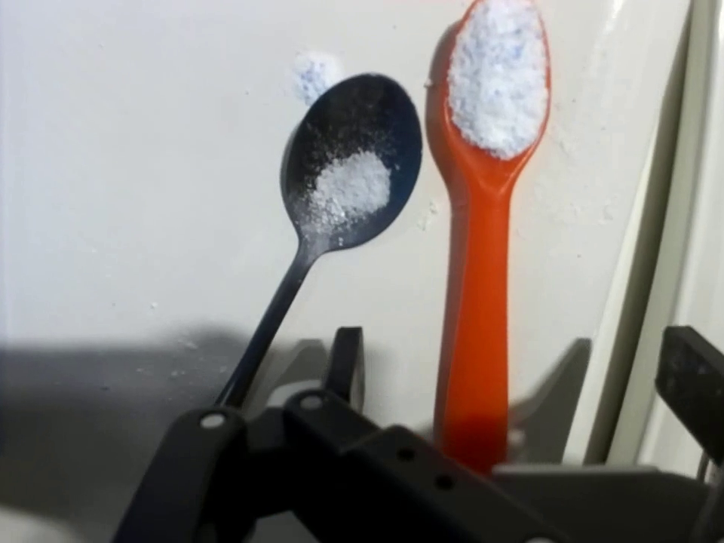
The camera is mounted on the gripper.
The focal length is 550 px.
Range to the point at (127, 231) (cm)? 18.6 centimetres
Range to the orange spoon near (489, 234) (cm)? 16.9 centimetres
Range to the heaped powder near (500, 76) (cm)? 16.2 centimetres
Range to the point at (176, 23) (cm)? 17.4 centimetres
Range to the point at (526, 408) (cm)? 18.6 centimetres
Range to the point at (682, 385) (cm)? 14.1 centimetres
